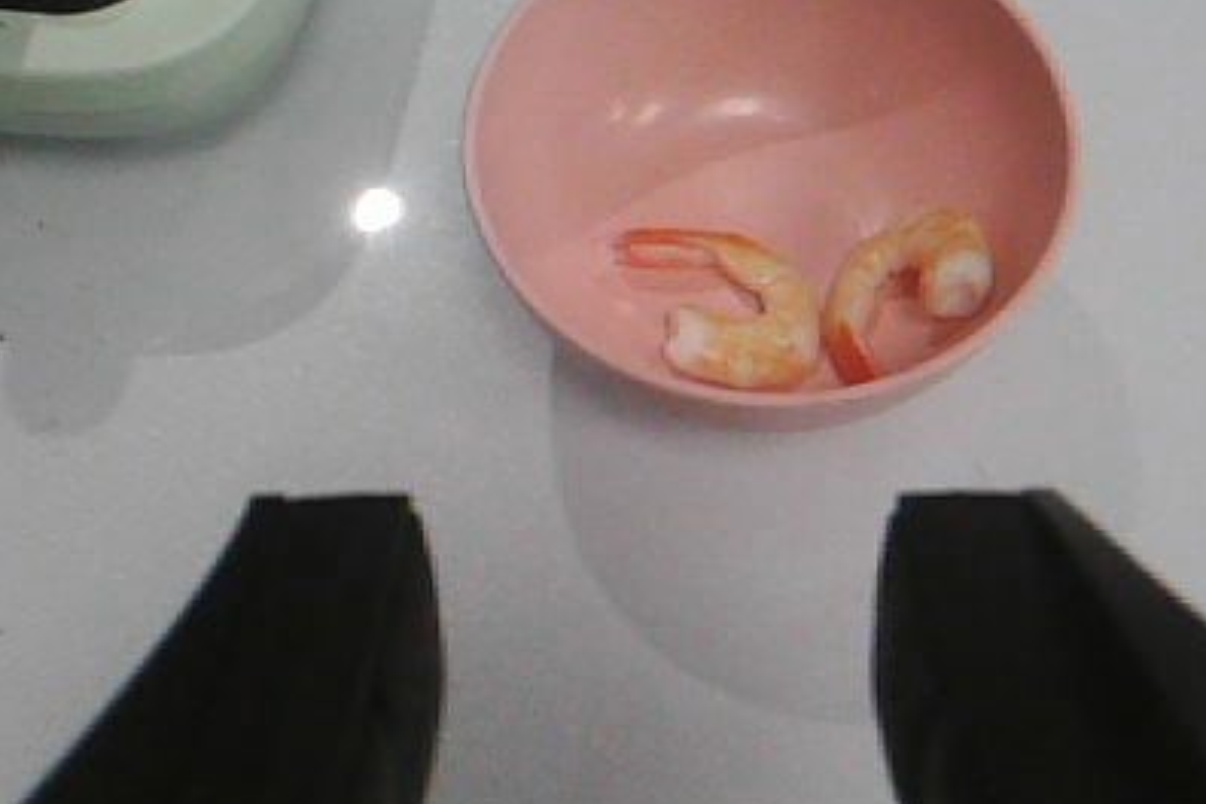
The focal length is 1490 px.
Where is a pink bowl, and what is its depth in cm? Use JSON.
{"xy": [796, 77], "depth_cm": 37.9}
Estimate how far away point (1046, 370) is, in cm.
35.4
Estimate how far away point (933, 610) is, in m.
0.096
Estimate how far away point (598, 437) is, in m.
0.349
